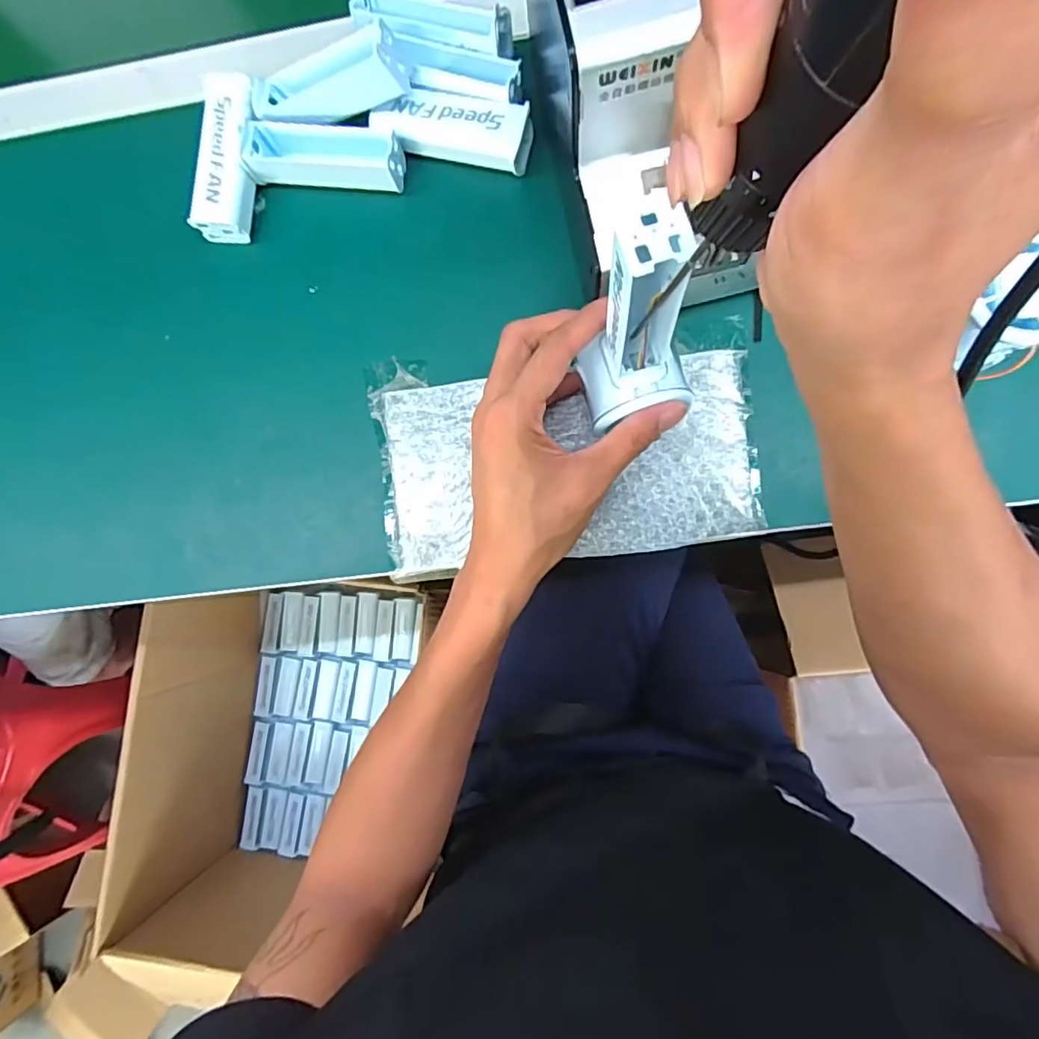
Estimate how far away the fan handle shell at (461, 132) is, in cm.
37.2
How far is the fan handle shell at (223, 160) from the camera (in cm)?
38.6
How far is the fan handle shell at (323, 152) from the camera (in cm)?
38.0
